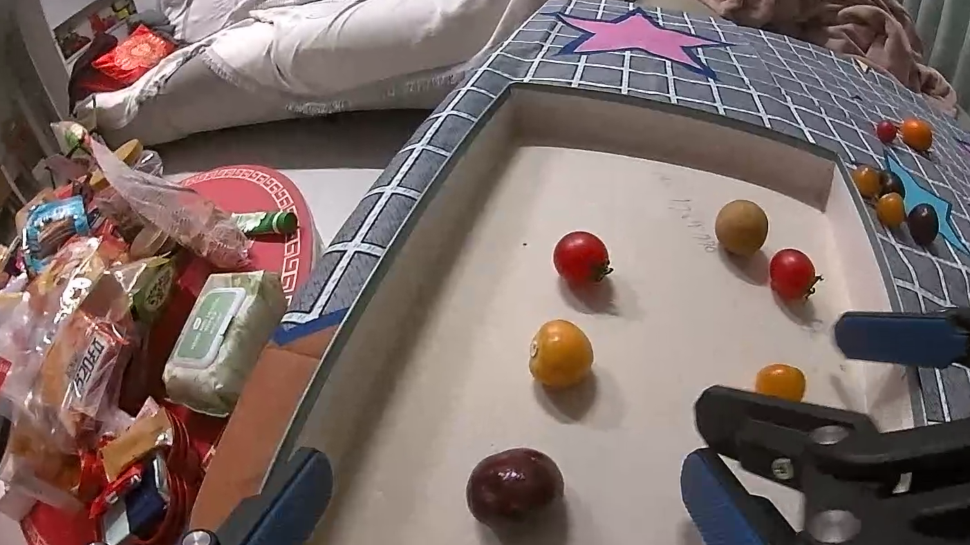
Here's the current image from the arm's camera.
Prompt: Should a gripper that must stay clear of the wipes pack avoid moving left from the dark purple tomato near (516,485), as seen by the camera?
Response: yes

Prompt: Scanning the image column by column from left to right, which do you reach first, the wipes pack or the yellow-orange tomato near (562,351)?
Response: the wipes pack

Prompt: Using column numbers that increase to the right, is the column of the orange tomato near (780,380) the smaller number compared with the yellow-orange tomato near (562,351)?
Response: no

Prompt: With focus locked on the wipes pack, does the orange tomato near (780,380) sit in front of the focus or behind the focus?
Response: in front of the focus

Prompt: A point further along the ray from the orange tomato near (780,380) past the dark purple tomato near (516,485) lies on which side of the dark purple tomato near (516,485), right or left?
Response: left

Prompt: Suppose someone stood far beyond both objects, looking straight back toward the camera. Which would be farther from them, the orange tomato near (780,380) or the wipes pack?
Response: the orange tomato

